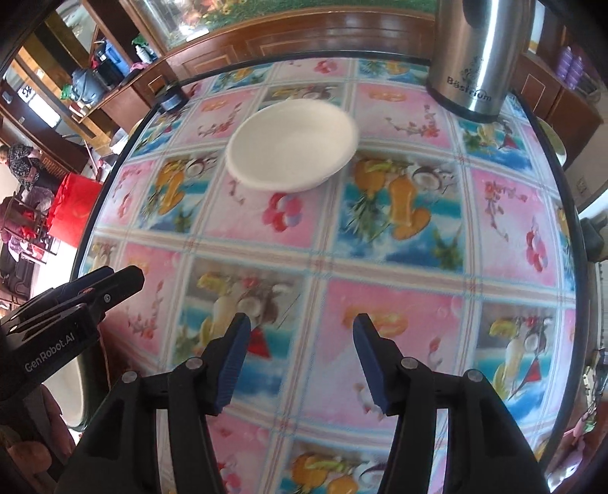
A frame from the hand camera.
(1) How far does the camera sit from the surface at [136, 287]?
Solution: About 12.8 cm
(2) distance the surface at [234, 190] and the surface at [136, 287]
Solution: About 15.9 cm
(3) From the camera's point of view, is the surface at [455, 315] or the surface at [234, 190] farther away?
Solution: The surface at [234, 190]
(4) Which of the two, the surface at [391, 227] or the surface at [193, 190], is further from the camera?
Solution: The surface at [193, 190]
